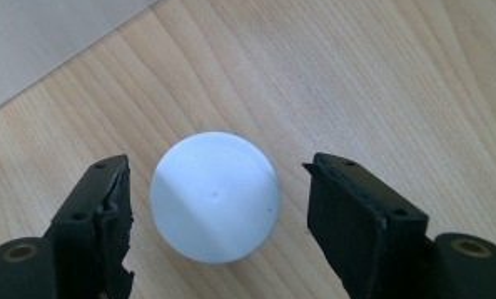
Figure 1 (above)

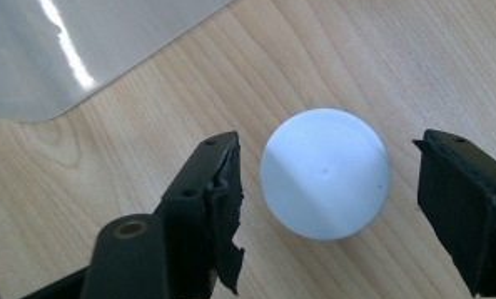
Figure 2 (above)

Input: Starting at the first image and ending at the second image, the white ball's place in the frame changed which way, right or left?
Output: Right.
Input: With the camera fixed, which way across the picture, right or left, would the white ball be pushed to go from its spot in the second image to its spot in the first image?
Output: Left.
